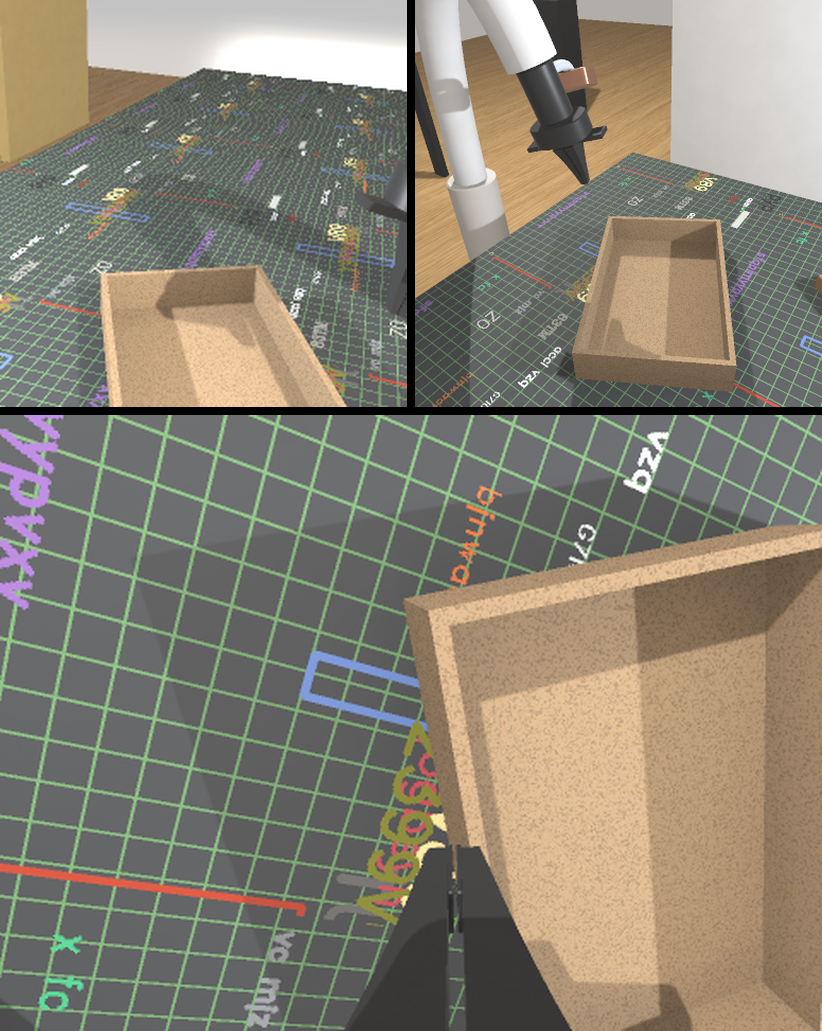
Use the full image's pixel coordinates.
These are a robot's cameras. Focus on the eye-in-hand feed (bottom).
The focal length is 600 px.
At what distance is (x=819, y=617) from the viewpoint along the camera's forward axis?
0.726 feet

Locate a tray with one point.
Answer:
[656,771]

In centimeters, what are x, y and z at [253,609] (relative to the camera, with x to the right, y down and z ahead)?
(-5.4, -3.9, 21.0)

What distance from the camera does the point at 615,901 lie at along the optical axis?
274mm

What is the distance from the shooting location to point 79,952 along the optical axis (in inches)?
9.14

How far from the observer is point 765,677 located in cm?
25.6

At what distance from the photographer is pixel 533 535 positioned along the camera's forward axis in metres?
0.222

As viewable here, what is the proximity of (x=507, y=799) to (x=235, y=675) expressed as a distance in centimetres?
11.7

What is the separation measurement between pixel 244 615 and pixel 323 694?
0.125ft

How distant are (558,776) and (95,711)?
174 mm

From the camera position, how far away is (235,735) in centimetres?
22.1

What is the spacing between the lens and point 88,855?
0.730 feet

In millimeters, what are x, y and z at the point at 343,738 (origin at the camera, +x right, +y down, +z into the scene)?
(-25, 5, 229)

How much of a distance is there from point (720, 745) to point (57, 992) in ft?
0.941

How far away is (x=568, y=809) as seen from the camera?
25.5 cm
